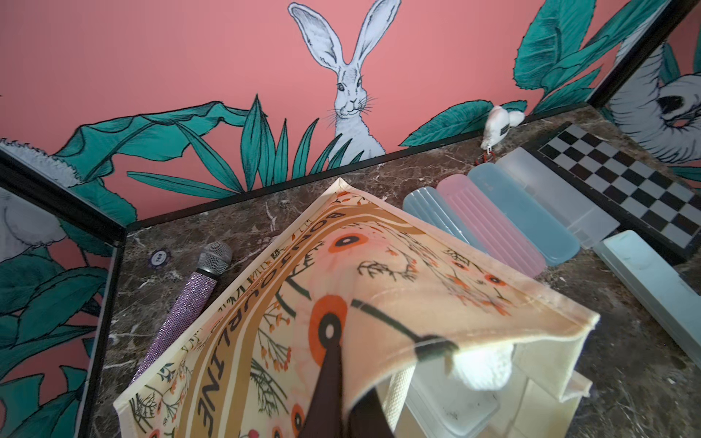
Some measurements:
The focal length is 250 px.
closer to camera (the spot at pixel (154,317) vs the spot at pixel (67,17)) ... The spot at pixel (67,17).
d_depth(the spot at pixel (360,104), the spot at pixel (206,43)) ... 14.3 cm.
the spot at pixel (86,423) camera range ... 38.5 cm.
